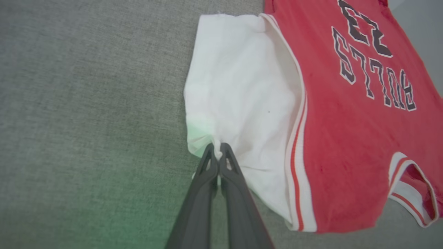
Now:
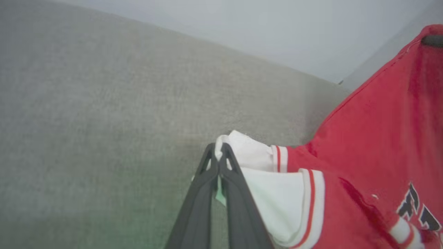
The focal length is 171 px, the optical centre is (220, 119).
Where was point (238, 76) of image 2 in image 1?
out of view
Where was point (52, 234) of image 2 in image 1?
[63, 19]
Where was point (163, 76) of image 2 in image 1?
out of view
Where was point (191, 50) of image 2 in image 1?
out of view
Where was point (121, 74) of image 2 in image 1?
out of view
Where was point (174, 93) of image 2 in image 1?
out of view
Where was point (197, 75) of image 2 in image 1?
out of view
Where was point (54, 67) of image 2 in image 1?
out of view
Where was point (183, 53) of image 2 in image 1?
out of view
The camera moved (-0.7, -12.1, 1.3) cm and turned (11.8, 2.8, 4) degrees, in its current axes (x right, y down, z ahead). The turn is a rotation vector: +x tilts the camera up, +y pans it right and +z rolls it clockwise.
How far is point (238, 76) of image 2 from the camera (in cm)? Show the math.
Same point in image 1: out of view, so can't triangulate
Estimated depth ≈ 24.5 cm
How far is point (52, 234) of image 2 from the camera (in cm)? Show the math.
Same point in image 1: (63, 19)
Lens distortion: too large to triangulate
Estimated depth ≈ 11.1 cm
